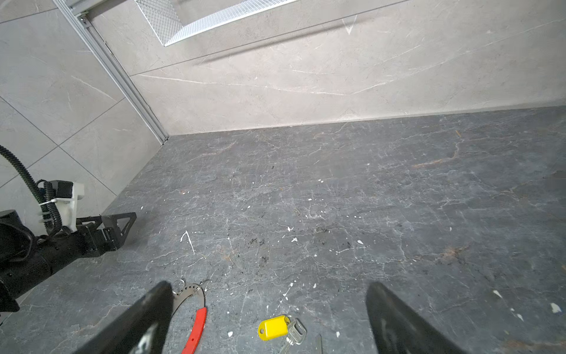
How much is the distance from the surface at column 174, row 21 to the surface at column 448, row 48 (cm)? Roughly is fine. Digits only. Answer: 63
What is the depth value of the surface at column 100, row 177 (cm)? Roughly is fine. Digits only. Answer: 67
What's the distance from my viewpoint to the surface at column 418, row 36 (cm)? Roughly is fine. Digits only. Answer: 42
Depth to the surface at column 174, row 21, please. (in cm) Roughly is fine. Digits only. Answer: 50
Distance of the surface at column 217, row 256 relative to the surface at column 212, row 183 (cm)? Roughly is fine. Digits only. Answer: 21
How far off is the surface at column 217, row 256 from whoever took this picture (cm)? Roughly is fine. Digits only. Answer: 39
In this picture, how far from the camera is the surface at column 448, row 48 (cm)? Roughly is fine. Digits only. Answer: 42
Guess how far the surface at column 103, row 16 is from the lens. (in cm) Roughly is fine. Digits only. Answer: 59
